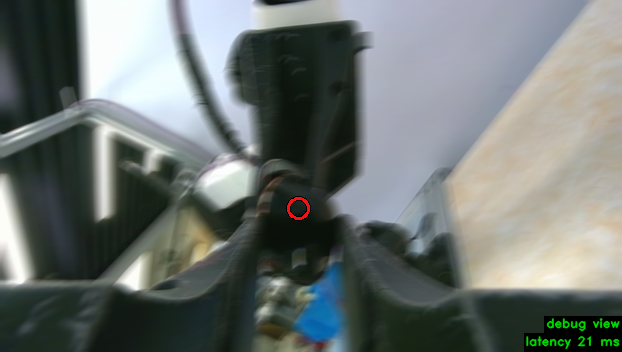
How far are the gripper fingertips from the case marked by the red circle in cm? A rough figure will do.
about 2 cm

